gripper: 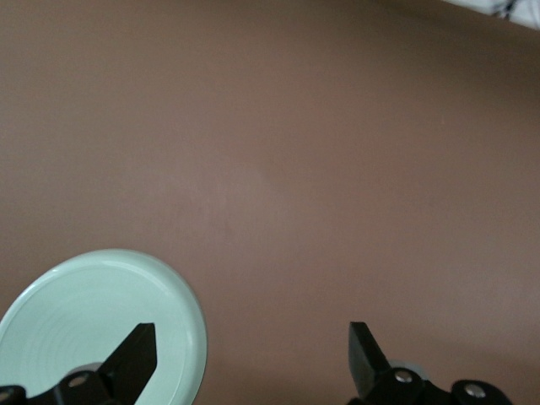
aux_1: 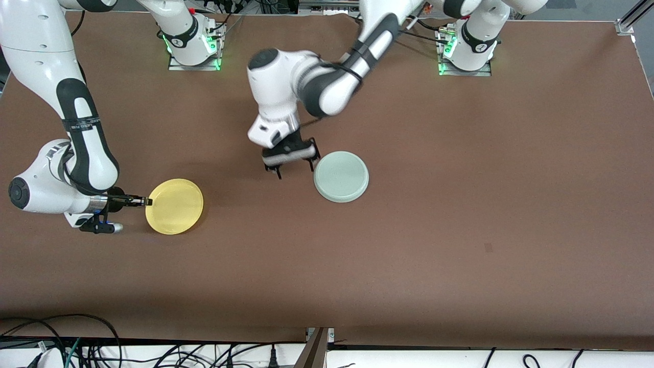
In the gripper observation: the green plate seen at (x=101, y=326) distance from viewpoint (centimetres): 29.1
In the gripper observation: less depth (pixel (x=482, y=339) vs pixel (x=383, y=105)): pixel (x=482, y=339)
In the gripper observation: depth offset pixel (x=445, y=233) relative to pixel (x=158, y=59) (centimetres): -5.1
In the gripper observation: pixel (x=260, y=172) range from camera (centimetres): 34.3
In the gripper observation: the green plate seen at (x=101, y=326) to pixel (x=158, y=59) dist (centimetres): 29.2
